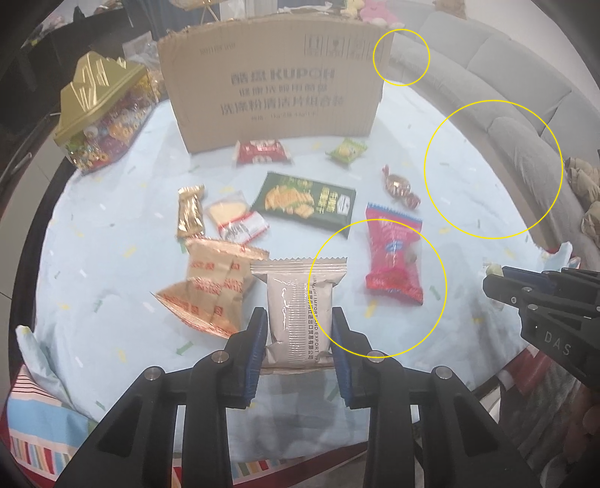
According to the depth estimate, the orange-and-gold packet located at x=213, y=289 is 13.4 cm from the camera.
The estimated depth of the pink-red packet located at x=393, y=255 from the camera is 15.5 cm.
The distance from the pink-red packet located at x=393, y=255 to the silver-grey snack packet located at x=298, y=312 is 9.2 cm.
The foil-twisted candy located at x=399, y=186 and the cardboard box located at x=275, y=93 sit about 15.8 cm from each other.
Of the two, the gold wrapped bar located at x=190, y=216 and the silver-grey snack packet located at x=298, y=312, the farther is the gold wrapped bar.
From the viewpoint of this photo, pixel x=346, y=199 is 19.7 cm away.
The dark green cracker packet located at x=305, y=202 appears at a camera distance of 19.5 cm.
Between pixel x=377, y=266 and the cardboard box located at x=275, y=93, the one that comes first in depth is pixel x=377, y=266.
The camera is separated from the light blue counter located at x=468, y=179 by 23.8 cm.
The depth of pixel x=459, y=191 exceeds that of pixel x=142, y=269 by 5.0 cm.
